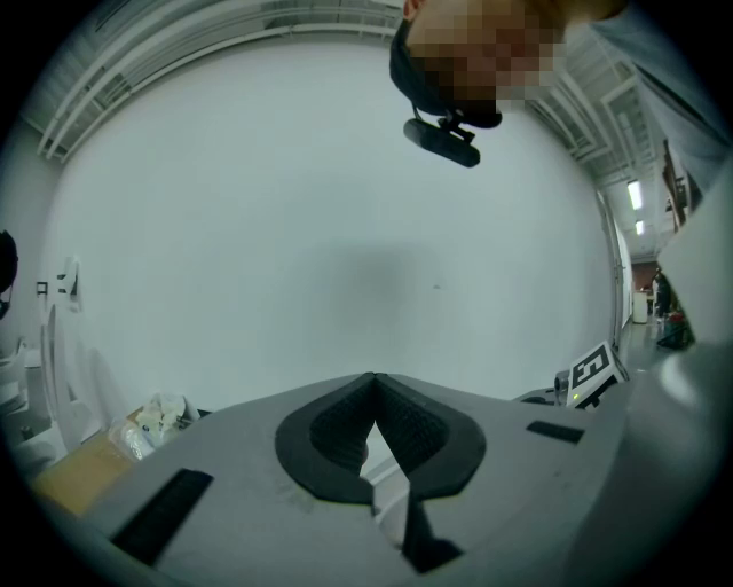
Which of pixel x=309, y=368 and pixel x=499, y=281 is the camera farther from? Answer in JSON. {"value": "pixel x=499, y=281"}
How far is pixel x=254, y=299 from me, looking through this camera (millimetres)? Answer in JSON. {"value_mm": 362}
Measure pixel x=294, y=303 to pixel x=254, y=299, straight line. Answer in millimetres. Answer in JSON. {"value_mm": 99}
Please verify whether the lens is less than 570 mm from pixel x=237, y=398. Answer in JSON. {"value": true}
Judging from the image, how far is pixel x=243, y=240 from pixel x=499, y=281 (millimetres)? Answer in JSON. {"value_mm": 749}
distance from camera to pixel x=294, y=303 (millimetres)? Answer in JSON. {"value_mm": 378}
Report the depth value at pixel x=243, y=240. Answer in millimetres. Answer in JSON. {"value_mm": 359}
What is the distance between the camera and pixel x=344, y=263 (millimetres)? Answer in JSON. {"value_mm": 399}
